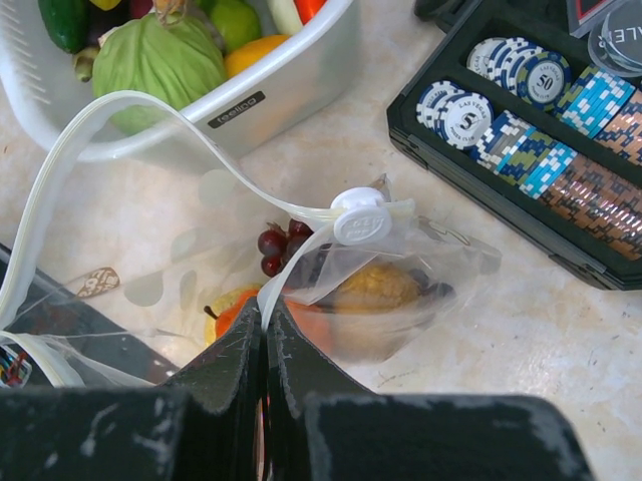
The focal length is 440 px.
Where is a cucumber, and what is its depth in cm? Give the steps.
Location: (74, 20)
Endpoints: (45, 27), (88, 27)
Size in pixels = 88 − 45 = 43 px
True size ≈ 3.5 cm
Depth = focal length × true size ÷ size in pixels = 440 × 3.5 ÷ 43 = 35.8 cm
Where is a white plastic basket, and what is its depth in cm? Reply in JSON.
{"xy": [302, 75], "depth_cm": 30.6}
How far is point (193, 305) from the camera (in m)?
0.282
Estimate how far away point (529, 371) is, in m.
0.327
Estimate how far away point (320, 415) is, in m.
0.033
